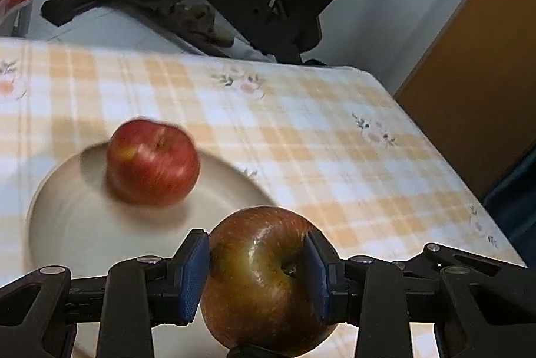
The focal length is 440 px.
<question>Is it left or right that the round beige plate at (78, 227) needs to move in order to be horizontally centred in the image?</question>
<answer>right</answer>
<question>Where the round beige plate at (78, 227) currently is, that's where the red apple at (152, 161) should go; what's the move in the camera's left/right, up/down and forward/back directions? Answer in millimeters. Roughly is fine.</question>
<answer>54 left; 47 down; 7 back</answer>
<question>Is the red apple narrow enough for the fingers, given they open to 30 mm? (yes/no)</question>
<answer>no</answer>
